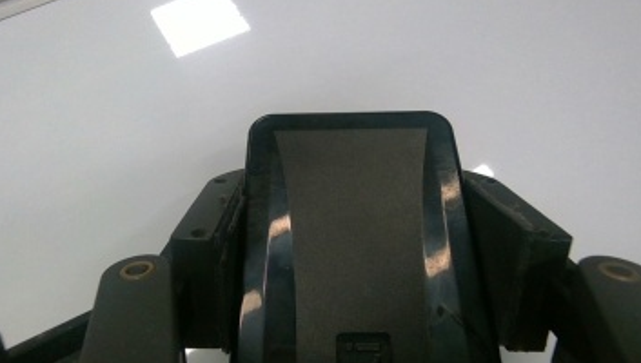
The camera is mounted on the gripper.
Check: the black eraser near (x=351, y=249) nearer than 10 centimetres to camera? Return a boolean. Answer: True
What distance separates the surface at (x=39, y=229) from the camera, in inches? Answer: 4.7 inches.
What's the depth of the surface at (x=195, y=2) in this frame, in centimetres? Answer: 16.8 centimetres.
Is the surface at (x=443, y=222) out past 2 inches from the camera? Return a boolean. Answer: True
